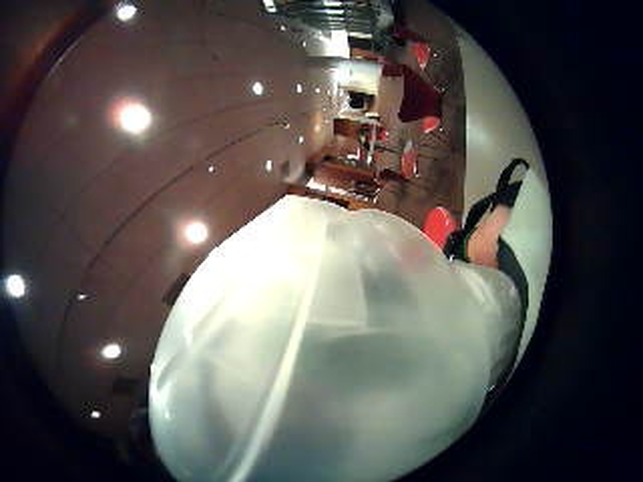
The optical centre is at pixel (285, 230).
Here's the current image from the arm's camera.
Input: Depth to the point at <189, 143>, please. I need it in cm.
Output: 150 centimetres
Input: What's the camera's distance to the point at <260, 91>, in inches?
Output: 81 inches
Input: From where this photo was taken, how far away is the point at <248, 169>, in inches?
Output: 103 inches
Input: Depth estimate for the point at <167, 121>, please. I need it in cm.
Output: 113 centimetres
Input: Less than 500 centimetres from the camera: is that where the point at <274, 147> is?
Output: yes
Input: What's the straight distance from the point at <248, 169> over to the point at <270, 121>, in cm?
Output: 109 centimetres
